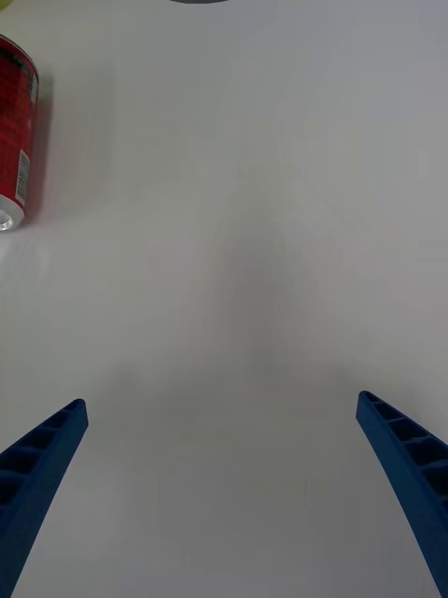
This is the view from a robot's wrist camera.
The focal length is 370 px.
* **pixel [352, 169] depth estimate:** 21.8 centimeters
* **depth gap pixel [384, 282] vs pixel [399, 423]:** 7.7 centimeters
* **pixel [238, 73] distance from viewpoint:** 24.3 centimeters
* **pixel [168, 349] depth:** 20.1 centimeters
